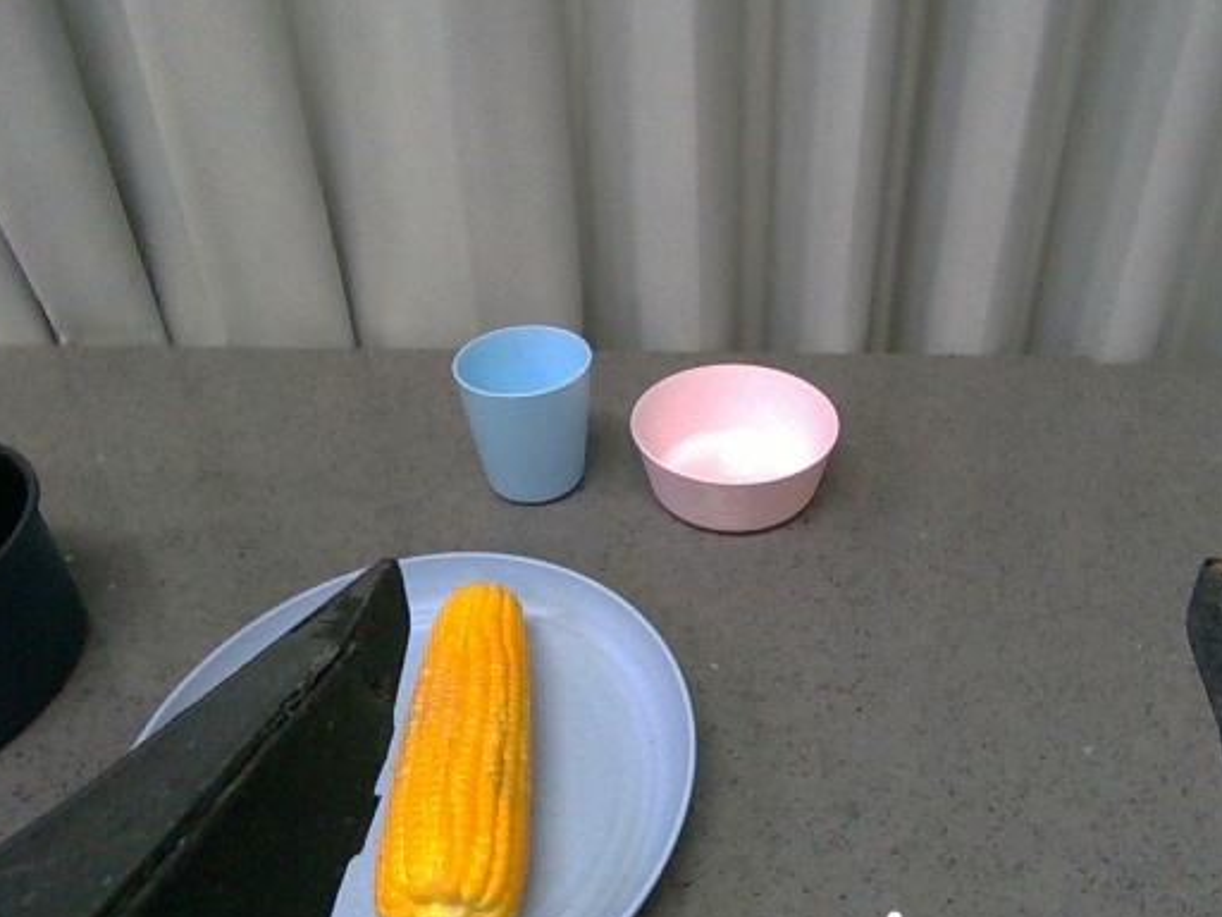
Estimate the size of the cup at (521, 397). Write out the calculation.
True size ≈ 10.5 cm
Edges: (521, 325), (521, 502)
Size in the image = 502 − 325 = 177 px
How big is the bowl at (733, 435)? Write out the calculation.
True size ≈ 11.2 cm
Edges: (638, 447), (831, 447)
Size in the image = 831 − 638 = 193 px
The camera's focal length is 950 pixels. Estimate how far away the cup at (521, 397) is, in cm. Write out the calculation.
Distance from the camera = focal length × true size ÷ size in the image = 950 × 10.5 ÷ 177 = 56.4 cm
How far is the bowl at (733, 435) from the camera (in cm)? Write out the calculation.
Distance from the camera = focal length × true size ÷ size in the image = 950 × 11.2 ÷ 193 = 55.1 cm
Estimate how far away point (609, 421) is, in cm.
63.2
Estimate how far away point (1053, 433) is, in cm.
61.9
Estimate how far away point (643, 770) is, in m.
0.39
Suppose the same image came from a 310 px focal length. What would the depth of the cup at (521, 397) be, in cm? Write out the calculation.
Distance from the camera = focal length × true size ÷ size in the image = 310 × 10.5 ÷ 177 = 18.4 cm
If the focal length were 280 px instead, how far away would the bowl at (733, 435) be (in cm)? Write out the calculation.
Distance from the camera = focal length × true size ÷ size in the image = 280 × 11.2 ÷ 193 = 16.2 cm
